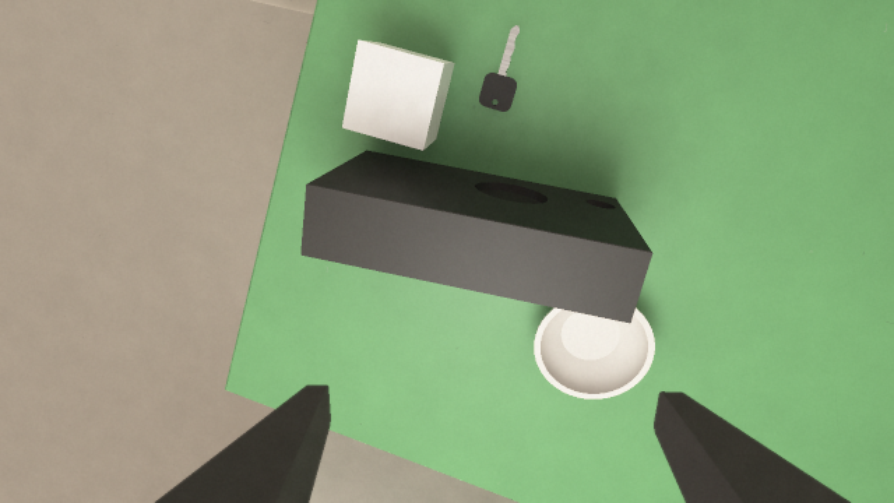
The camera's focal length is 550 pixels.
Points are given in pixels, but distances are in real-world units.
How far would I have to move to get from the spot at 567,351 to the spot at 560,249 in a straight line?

16.5 cm

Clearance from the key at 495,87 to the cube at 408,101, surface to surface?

2.2 cm

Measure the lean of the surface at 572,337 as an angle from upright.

90 deg

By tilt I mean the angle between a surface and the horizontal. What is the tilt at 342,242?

0 deg

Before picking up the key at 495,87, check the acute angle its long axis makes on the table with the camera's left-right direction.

75 deg

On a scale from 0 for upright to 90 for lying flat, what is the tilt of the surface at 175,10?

90 deg

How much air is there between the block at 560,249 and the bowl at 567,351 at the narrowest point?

2.3 cm

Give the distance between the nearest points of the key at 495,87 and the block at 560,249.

4.3 cm

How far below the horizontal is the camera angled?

70 deg

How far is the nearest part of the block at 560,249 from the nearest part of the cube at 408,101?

1.7 cm

